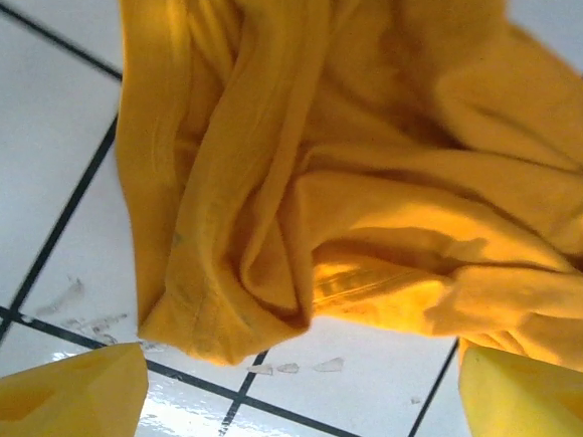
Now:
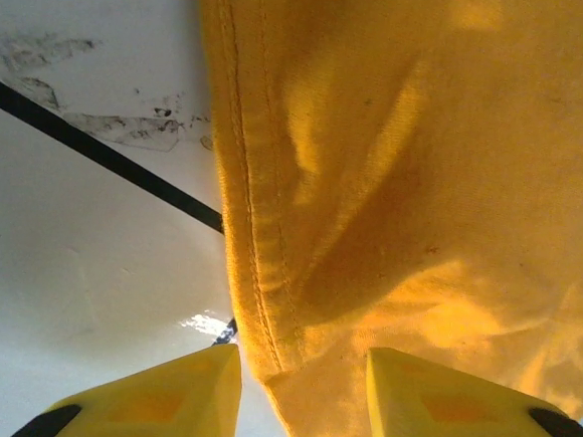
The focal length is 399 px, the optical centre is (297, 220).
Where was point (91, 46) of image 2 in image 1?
[126, 316]
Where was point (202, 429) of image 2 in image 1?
on the gripper
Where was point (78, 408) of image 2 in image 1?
on the gripper
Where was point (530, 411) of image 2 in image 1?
on the gripper
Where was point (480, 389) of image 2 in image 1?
on the gripper
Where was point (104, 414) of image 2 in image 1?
on the gripper
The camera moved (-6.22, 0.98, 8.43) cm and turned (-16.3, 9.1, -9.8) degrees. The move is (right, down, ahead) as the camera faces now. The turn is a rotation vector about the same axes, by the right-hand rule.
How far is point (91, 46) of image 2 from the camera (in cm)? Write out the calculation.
Match in image 1: (126, 316)
Lens distortion: small
Without the rotation = (126, 316) rotated by (16.3, -9.1, 9.8) degrees = (43, 166)
Disparity in y = 166 - 46 = 120 px
Pixels from centre = 166 - 220 = -54 px
Depth = (focal length * move down - pixels from centre * move ahead) / disparity = (399 * 0.98 - (-54) * 8.43) / 120 = (391.02 - (-455.22)) / 120 = 846.24 / 120 = 7.1 cm
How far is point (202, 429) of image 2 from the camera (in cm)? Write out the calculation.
Match in image 1: it moves with the camera, so can't triangulate
Estimated depth ≈ 6.1 cm
